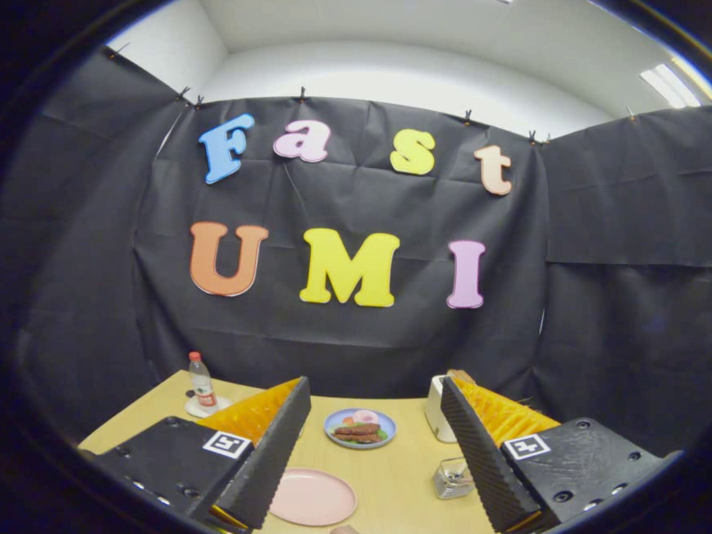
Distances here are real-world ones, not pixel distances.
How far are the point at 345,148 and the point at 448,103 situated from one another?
560 millimetres

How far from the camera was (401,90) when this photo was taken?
906 millimetres

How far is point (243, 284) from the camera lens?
2.867 feet

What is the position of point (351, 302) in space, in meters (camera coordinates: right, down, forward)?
(-0.017, 0.140, 0.912)

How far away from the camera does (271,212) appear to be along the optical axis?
885 millimetres

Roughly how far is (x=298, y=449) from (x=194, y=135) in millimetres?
1338

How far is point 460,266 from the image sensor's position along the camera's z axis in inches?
37.11

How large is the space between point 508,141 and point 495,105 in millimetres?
247

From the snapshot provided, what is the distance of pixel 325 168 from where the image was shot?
2.940ft

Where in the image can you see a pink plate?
(311,496)

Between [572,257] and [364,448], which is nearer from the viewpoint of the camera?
[364,448]

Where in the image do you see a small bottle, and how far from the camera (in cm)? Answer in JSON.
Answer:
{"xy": [201, 381], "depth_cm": 53.8}

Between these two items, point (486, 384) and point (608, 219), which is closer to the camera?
point (608, 219)

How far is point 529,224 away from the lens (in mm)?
952

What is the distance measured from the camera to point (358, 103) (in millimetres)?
895

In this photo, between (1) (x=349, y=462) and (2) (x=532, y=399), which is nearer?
(1) (x=349, y=462)

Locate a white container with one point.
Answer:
[435, 410]

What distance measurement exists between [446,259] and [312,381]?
72.7 cm

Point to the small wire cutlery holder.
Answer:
(454, 477)

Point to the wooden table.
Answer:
[394, 476]

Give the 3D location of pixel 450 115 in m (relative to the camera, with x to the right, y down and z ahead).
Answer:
(0.393, -0.774, 0.925)

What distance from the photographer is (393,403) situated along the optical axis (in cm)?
79.7
